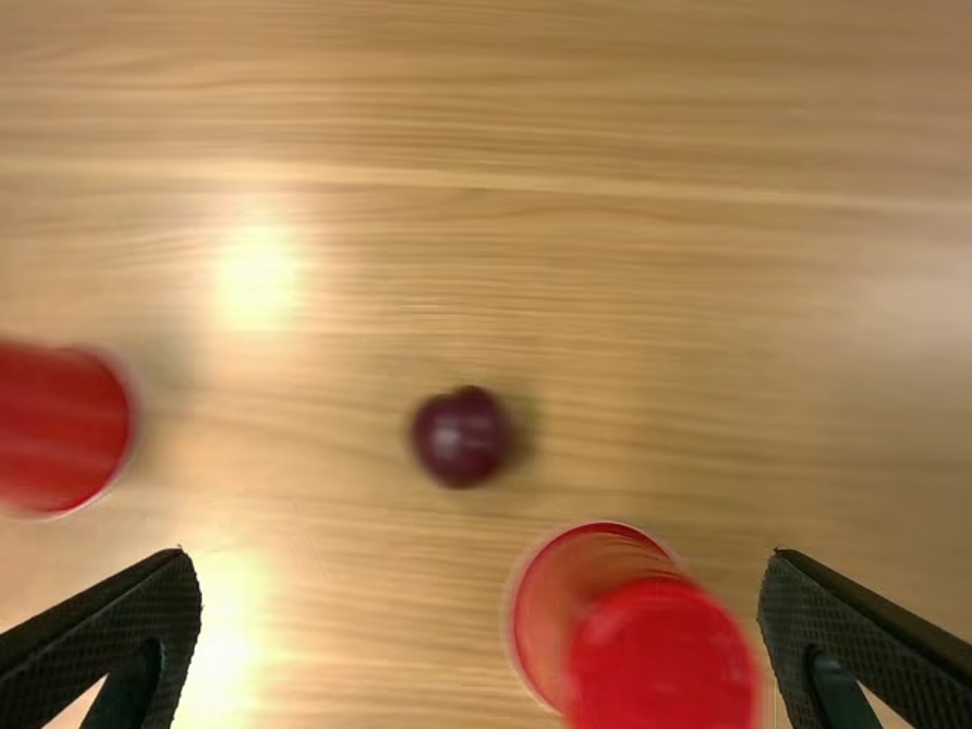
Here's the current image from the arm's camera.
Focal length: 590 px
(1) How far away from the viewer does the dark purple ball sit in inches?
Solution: 10.8
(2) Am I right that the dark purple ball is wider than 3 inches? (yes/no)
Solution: no
